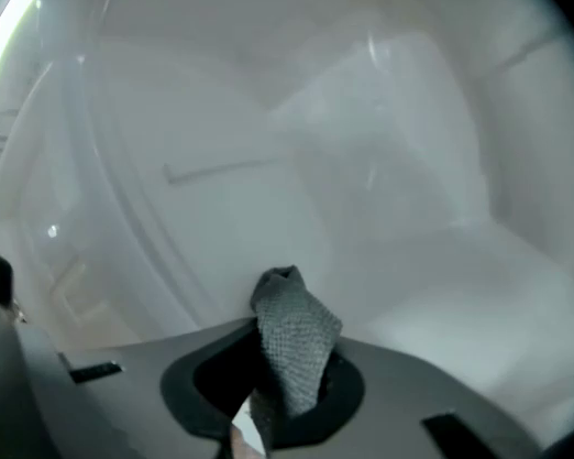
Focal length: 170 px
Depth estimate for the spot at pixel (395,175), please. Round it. Around 6 in.
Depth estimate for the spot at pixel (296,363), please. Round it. Around 3 in.
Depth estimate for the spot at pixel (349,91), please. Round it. Around 5 in.
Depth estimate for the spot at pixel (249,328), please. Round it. Around 3 in.
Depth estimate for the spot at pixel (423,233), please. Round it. Around 6 in.
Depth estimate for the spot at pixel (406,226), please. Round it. Around 6 in.
